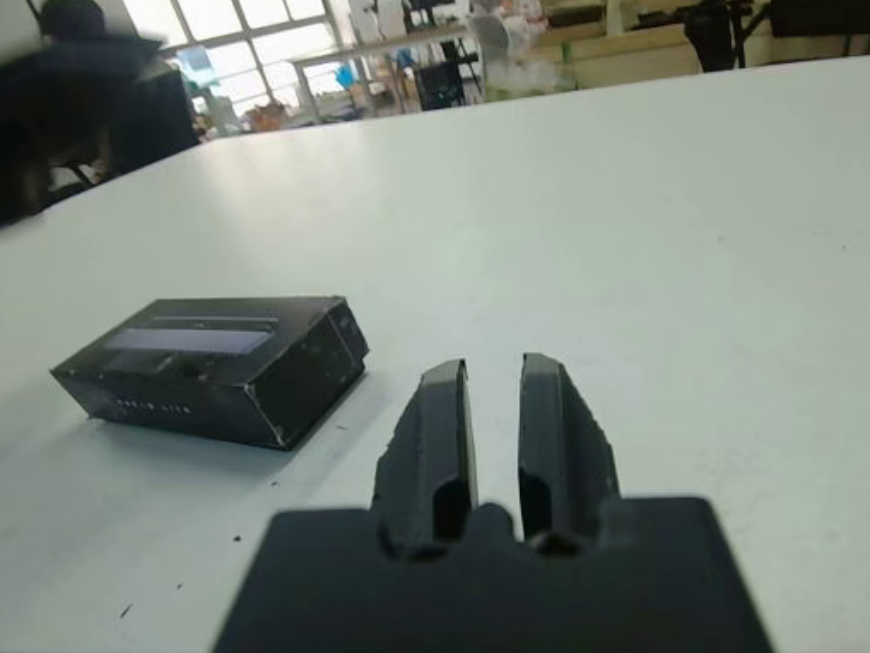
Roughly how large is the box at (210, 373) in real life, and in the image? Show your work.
Real size ≈ 12.7 cm
Opposite edges: (53, 373), (361, 373)
Size in pixels = 361 - 53 = 308 px
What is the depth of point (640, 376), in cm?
17.0
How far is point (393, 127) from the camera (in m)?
0.687
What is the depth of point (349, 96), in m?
4.229
